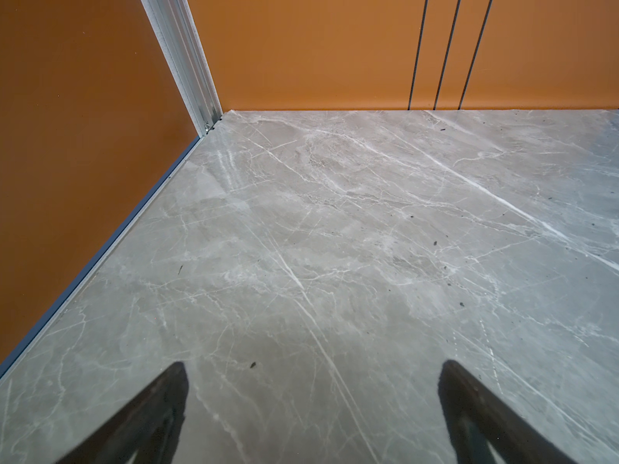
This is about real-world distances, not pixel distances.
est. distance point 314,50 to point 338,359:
383 mm
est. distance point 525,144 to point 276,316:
333 mm
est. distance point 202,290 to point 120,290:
73 mm
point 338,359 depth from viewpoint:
169 mm
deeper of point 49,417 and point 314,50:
point 314,50
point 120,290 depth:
225 mm
